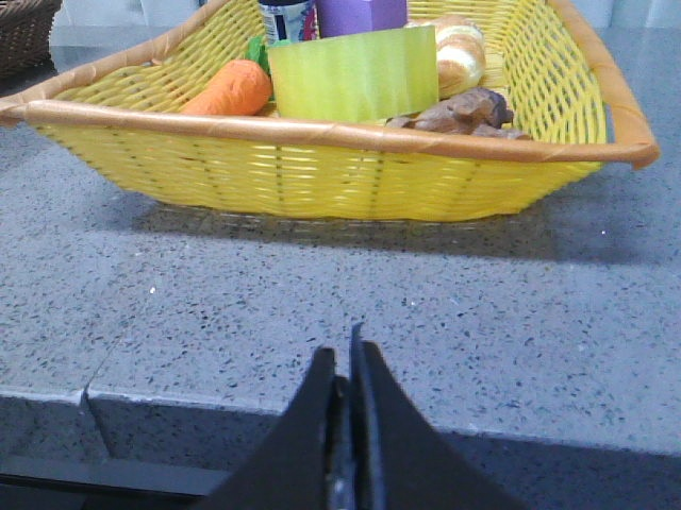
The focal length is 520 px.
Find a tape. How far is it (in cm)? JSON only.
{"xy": [352, 72], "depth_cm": 30.7}
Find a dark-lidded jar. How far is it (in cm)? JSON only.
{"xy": [286, 20], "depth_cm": 43.7}
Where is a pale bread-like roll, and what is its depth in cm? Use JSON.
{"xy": [459, 55], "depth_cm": 39.7}
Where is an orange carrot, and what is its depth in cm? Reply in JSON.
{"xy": [230, 88], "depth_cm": 36.0}
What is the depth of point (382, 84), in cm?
31.1
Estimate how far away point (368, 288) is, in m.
0.236
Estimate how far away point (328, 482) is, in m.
0.068
